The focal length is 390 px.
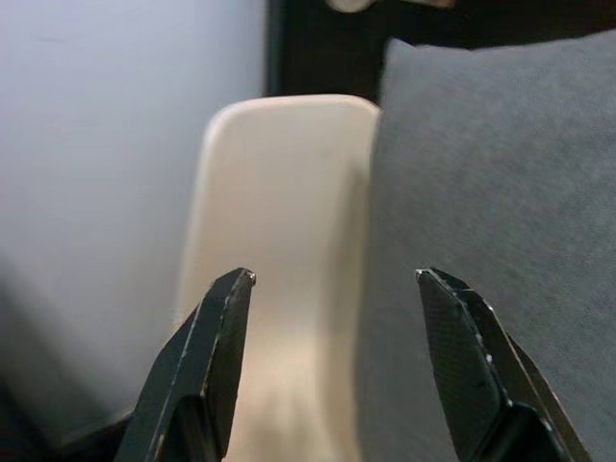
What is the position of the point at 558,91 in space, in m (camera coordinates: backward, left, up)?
(-0.166, -0.105, 0.058)

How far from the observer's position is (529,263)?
156 millimetres

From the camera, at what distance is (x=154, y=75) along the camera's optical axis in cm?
43.3

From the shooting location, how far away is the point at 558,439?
0.207ft

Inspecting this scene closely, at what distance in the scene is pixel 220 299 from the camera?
0.09m

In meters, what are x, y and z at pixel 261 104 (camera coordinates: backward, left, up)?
(-0.367, 0.047, 0.117)

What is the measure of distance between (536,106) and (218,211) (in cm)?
27.6

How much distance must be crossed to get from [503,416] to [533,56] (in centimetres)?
17.2

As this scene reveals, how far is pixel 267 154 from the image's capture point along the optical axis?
38.4cm

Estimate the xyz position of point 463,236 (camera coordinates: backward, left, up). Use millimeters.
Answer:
(-182, -70, -3)

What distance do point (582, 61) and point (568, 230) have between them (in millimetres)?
76

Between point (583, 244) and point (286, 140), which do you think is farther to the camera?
point (286, 140)

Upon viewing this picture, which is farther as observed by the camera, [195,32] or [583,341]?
[195,32]

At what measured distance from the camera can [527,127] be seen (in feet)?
0.55

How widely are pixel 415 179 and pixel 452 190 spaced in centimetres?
2.4

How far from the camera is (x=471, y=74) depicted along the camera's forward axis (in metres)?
0.20

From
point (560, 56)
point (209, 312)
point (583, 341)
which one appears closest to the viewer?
point (209, 312)

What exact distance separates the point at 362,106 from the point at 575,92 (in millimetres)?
260

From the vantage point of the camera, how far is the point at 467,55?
0.21 m

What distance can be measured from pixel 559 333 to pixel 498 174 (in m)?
0.07

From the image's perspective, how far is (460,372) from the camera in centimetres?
8.3

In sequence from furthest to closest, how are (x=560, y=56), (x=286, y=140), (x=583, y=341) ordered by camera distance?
(x=286, y=140) → (x=560, y=56) → (x=583, y=341)

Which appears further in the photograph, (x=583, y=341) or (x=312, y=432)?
(x=312, y=432)
